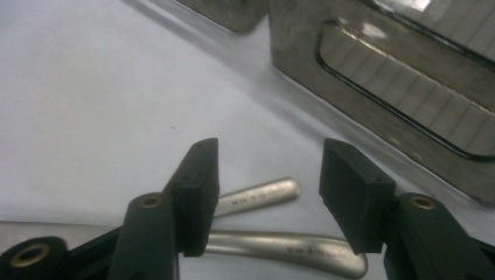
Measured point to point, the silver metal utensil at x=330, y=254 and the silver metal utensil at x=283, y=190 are 4.0 centimetres apart.
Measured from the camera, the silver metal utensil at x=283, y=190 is 14.2 centimetres away.
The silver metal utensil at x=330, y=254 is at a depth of 12.9 centimetres.
